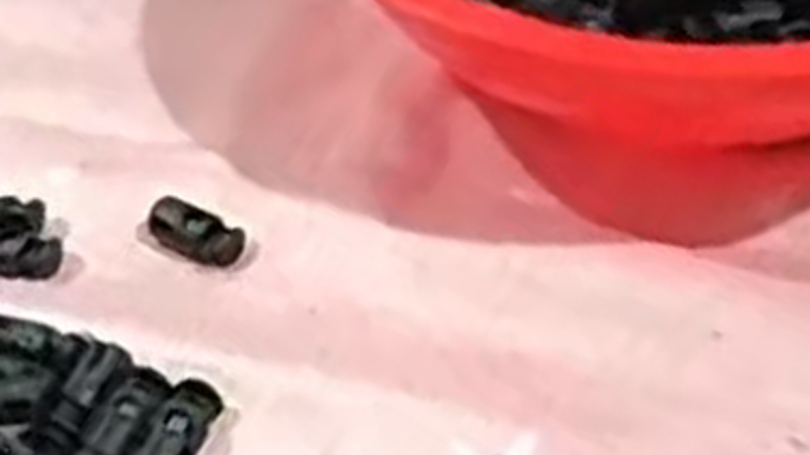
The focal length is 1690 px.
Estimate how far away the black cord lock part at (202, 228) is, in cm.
47.4
